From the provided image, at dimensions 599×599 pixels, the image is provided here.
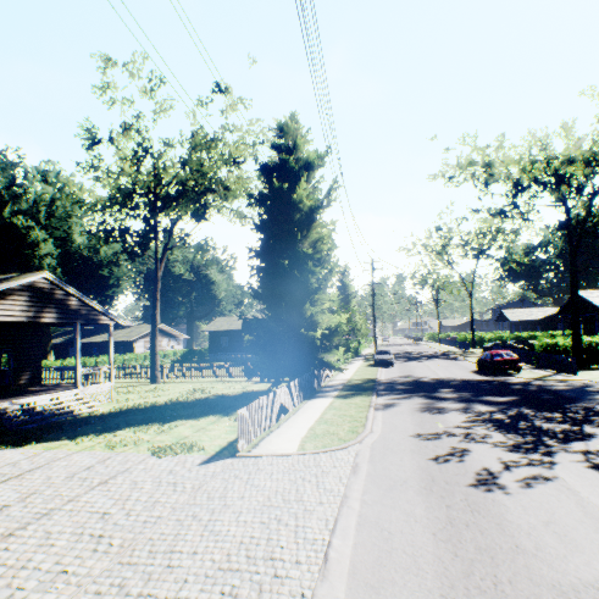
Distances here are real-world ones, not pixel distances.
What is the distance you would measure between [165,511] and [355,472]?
438 centimetres

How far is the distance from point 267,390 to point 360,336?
48527mm

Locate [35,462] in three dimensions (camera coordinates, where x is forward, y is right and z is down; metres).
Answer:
(10.99, -7.66, 4.78)

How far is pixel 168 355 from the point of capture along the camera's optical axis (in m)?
54.4

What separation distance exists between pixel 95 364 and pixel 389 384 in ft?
105

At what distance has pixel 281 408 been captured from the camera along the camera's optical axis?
15595 mm

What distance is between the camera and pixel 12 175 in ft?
147

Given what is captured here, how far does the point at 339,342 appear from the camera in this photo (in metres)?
22.7

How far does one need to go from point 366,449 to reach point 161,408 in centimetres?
1214

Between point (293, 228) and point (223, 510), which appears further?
point (293, 228)

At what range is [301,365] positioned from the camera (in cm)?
2168

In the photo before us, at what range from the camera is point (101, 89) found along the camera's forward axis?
2401 centimetres

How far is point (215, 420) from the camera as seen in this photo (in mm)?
15956

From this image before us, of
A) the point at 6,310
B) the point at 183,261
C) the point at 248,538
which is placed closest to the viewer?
the point at 248,538

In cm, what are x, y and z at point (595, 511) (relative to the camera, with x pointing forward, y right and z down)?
(694, 538, 388)

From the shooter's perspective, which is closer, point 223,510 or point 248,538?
point 248,538

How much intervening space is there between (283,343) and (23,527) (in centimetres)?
1406

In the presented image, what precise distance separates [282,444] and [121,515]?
17.0 feet

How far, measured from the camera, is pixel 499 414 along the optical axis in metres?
15.2

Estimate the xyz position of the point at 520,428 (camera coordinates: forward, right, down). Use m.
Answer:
(12.88, 7.36, 4.36)

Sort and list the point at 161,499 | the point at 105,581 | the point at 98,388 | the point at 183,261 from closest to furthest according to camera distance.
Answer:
1. the point at 105,581
2. the point at 161,499
3. the point at 98,388
4. the point at 183,261

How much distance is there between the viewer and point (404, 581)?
16.8 feet

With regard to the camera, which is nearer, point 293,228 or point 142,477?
point 142,477
